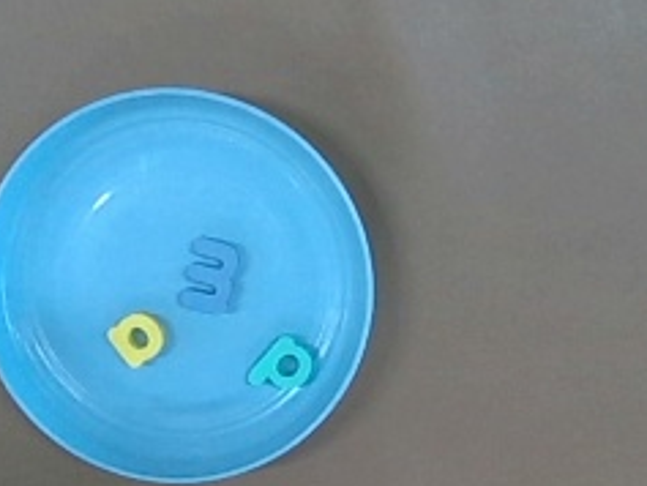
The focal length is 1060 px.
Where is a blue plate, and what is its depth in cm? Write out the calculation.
Location: (165, 203)
Opposite edges: (174, 91), (174, 481)
Size in the image = 481 − 91 = 390 px
True size ≈ 19.7 cm
Depth = focal length × true size ÷ size in the image = 1060 × 19.7 ÷ 390 = 53.5 cm
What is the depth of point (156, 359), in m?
0.546
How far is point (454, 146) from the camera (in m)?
0.534
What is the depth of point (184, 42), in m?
0.530
